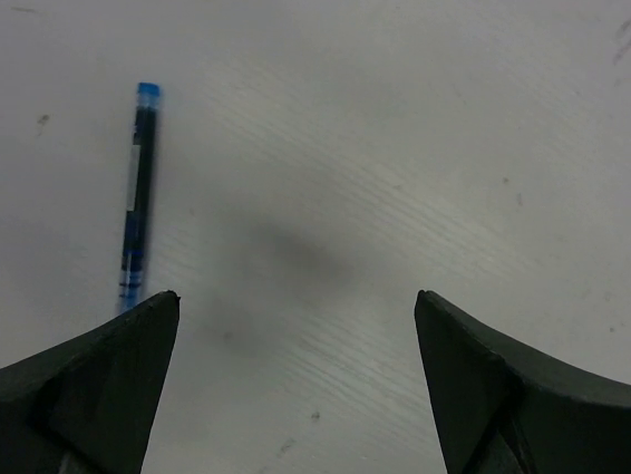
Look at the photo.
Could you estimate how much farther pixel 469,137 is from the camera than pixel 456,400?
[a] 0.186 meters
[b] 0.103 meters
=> b
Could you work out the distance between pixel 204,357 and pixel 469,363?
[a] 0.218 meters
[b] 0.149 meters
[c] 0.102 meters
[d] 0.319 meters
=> b
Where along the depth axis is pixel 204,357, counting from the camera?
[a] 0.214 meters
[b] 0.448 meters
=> a
